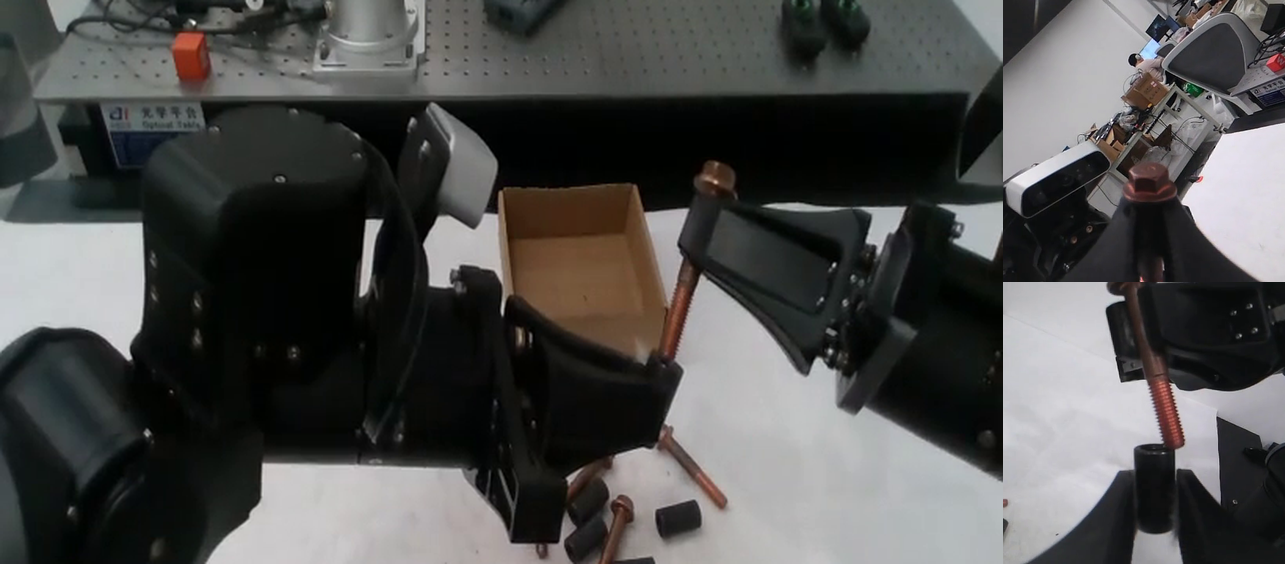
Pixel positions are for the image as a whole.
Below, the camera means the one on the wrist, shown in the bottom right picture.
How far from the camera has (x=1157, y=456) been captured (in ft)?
0.353

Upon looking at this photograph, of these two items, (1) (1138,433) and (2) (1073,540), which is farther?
(1) (1138,433)

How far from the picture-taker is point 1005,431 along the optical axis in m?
0.424

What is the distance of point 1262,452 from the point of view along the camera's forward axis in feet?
1.968

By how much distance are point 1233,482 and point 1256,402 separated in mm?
222

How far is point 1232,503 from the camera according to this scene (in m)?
0.461

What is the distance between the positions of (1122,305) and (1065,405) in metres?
0.415

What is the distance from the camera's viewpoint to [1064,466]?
1.363ft

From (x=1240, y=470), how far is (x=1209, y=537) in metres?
0.511

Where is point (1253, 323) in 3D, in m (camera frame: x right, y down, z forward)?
(0.052, -0.048, 0.137)

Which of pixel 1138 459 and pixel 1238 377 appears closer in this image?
pixel 1138 459

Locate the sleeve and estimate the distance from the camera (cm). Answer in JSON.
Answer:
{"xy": [1154, 463], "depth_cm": 10.8}

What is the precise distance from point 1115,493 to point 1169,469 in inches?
0.96

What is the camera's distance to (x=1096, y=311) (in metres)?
0.616

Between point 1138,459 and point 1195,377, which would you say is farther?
point 1195,377

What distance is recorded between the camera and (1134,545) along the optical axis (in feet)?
1.197

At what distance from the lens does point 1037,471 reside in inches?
15.52

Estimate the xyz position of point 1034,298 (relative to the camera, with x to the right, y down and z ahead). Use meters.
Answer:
(-0.236, -0.270, 0.629)
